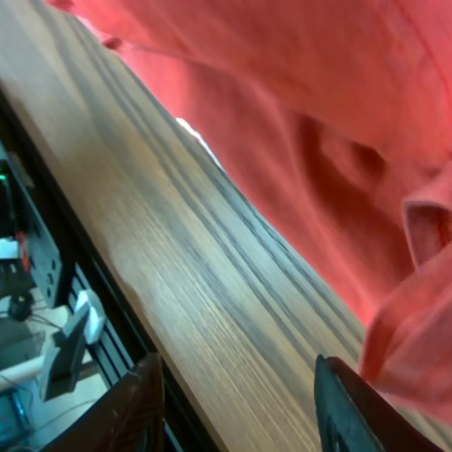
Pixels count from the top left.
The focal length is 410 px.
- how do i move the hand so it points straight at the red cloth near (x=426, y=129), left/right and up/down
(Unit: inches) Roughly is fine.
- Right by 2 inches; up by 2 inches
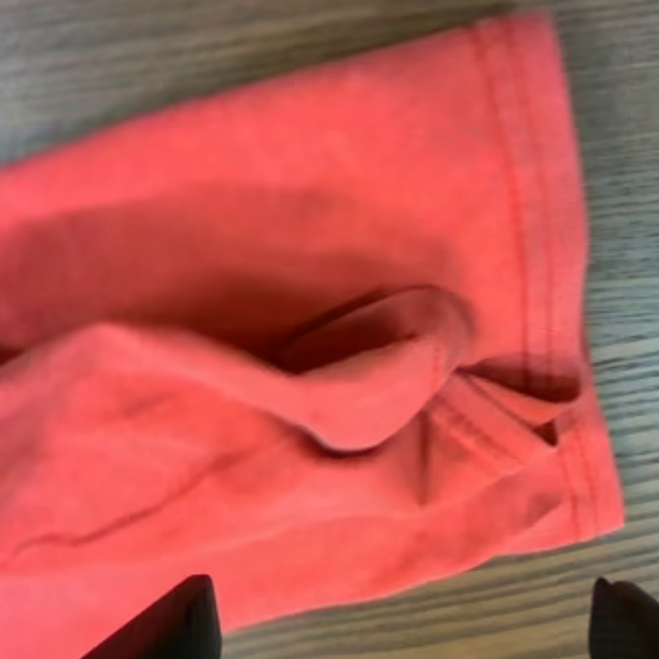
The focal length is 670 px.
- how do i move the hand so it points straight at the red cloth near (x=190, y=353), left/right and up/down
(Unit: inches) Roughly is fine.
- Left by 2 inches; up by 0 inches
